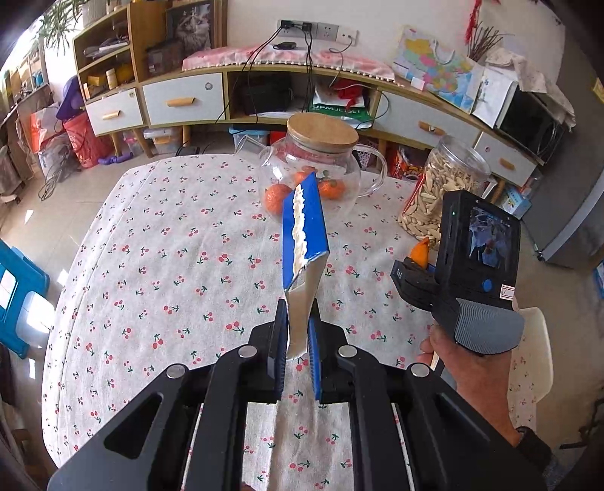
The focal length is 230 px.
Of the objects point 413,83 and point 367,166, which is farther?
point 367,166

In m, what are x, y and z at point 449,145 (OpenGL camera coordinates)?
(0.190, 0.130, -0.225)

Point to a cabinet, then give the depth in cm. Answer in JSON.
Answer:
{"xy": [181, 98], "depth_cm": 67.2}

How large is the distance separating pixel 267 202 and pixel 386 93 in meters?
0.685

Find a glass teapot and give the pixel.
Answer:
(321, 162)

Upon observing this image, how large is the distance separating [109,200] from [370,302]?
19.00 inches

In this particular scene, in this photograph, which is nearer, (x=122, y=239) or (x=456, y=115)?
(x=122, y=239)

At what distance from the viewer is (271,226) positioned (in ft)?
1.001

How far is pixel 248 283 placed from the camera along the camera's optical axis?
257 mm

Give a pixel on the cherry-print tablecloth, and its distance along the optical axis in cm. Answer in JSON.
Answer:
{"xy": [170, 264], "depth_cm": 26.1}

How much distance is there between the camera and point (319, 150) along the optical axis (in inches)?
9.04

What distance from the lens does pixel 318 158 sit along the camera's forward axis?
0.780ft

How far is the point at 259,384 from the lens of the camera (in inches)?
2.64

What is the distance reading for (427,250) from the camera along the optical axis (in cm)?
27.9

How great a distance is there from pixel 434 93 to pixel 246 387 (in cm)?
114.4

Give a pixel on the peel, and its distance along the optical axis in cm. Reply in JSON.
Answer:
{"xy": [421, 251], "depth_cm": 27.5}

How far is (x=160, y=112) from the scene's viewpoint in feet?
2.333

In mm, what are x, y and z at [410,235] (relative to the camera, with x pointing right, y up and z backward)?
(173, 22, -327)

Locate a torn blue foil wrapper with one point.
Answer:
(304, 234)

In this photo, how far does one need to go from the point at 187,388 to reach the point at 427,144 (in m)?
1.027

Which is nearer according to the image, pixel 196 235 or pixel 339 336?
pixel 339 336

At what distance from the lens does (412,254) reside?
0.281 metres
